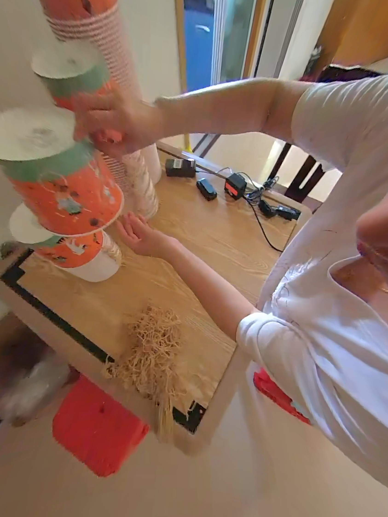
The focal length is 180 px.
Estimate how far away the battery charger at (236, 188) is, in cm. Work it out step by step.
Endpoints: (235, 173), (235, 200)
Actual span ≈ 10.9 cm
Span in pixels = 200 − 173 = 27 px
Depth = focal length × actual span ÷ span in pixels = 180 × 10.9 ÷ 27 = 72.7 cm
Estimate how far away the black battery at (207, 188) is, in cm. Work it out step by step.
Endpoints: (199, 179), (213, 199)
Actual span ≈ 10.5 cm
Span in pixels = √((213 − 199)² + (199 − 179)²) = 24 px
Depth = focal length × actual span ÷ span in pixels = 180 × 10.5 ÷ 24 = 78.8 cm
